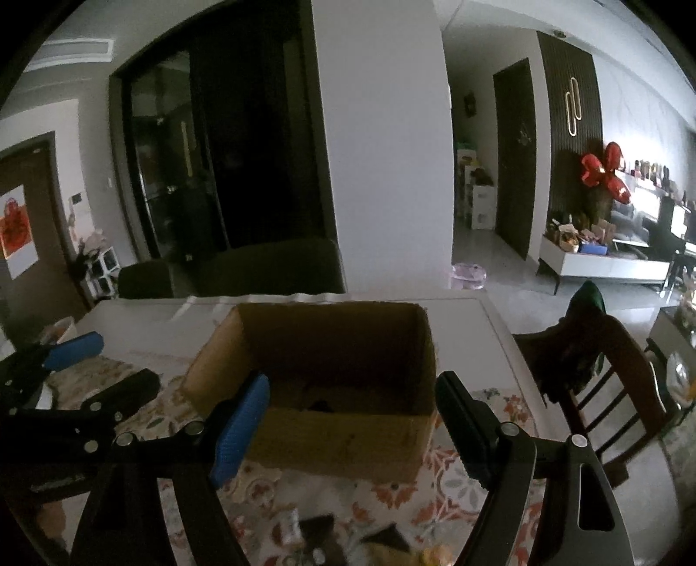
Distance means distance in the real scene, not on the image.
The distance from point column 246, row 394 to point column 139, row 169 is 208 centimetres.
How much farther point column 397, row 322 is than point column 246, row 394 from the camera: 20 centimetres.
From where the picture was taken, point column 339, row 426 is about 18 centimetres away.
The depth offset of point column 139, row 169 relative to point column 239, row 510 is 104 centimetres.
